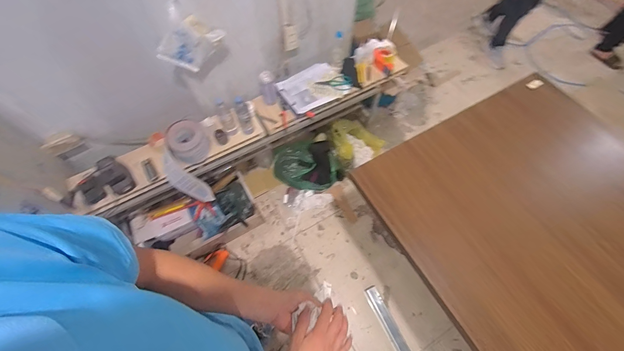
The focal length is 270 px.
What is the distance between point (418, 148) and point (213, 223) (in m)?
1.19

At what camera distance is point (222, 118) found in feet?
3.84

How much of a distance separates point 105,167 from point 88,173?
10.9 cm

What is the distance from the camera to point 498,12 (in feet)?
5.67

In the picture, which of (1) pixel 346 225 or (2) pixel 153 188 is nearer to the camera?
(2) pixel 153 188

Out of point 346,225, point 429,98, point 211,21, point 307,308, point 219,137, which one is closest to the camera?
point 307,308

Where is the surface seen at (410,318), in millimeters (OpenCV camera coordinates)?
(487, 708, 1352)

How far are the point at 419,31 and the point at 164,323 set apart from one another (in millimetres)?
2300

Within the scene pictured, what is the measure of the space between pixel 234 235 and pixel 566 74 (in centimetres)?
240.4

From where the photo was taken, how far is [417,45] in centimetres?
198.6

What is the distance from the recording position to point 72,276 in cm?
24.7

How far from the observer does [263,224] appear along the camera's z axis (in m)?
1.60

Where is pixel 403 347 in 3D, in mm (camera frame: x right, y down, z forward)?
(437, 820, 1306)

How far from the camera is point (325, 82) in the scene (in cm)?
131.1

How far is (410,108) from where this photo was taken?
1.79 metres

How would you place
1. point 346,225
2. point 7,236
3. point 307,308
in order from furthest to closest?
point 346,225, point 307,308, point 7,236

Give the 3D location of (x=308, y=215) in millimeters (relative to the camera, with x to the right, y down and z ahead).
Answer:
(-23, 235, 1590)

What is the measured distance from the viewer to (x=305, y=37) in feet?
4.30

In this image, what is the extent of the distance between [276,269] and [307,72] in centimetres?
104.2

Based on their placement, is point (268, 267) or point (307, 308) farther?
point (268, 267)

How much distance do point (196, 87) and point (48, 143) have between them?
2.143ft

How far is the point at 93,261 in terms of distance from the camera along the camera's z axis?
0.948 feet

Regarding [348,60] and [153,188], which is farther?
[348,60]
